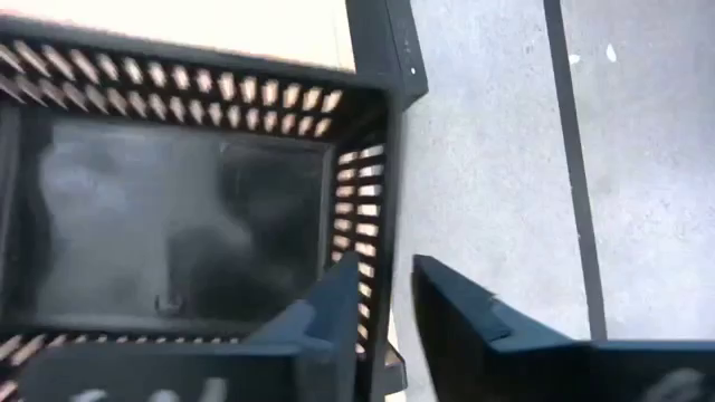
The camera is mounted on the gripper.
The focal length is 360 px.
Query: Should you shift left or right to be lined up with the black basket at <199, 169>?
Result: Left for the black basket at <199, 169>.
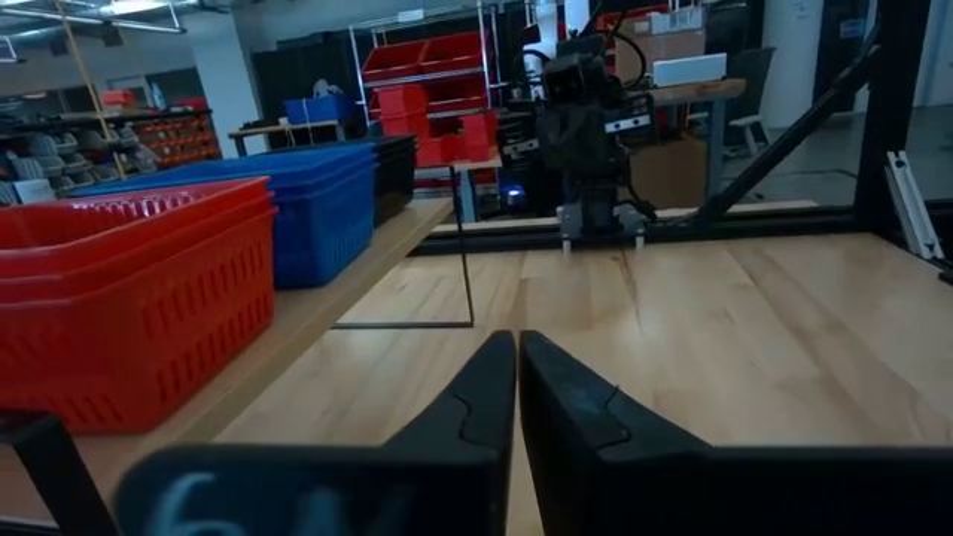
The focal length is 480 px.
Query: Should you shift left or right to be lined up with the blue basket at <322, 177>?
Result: Left for the blue basket at <322, 177>.
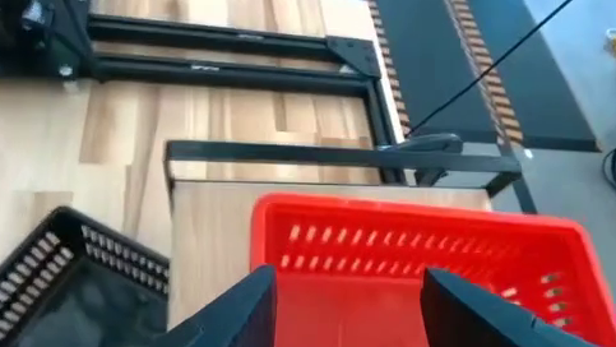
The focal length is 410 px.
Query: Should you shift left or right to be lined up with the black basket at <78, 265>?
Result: Left for the black basket at <78, 265>.
